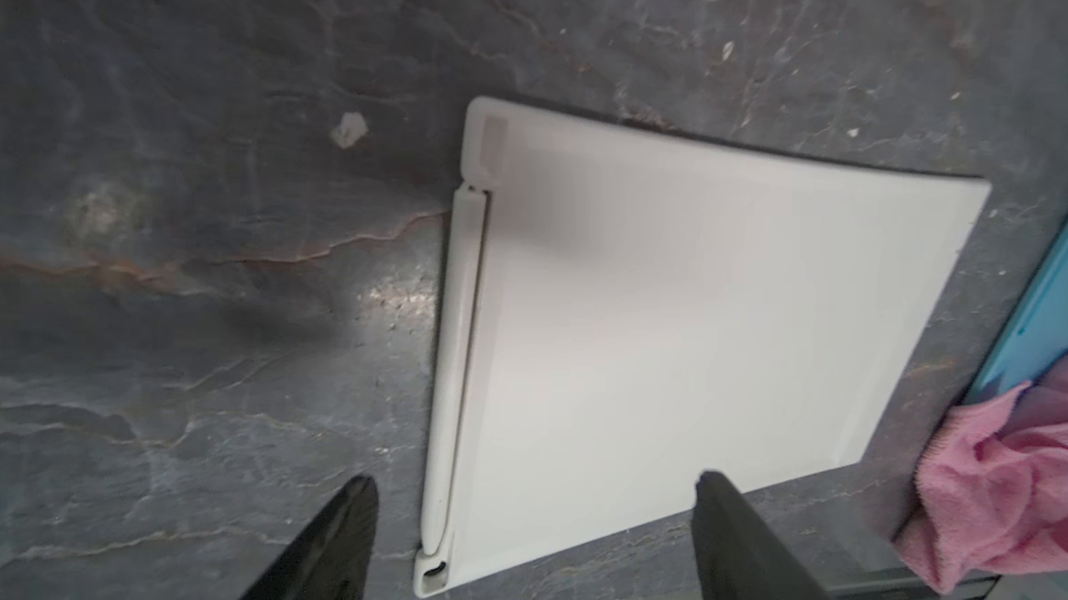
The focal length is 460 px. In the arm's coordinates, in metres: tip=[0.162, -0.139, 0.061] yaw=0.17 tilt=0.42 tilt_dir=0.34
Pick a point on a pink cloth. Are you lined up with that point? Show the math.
Pink cloth: at (1007, 514)
Spot straight below the gripper: (462, 362)
Error right in the picture ≈ 0.346 m
Error up in the picture ≈ -0.189 m
Picture right, in the arm's axes = (cos(yaw), sin(yaw)) = (cos(0.17), sin(0.17)) = (0.986, 0.169)
Picture up, in the arm's axes = (-sin(yaw), cos(yaw)) = (-0.169, 0.986)
Move = error right * picture right + error up * picture up = 0.346 * (0.986, 0.169) + (-0.189) * (-0.169, 0.986) = (0.373, -0.128) m
Goal = tip + move = (0.162, -0.139) + (0.373, -0.128) = (0.535, -0.267) m
Distance to move = sqrt(0.373^2 + (-0.128)^2) = 0.394 m
Lined up (within 0.02 m)? 0.394 >= 0.02, so no
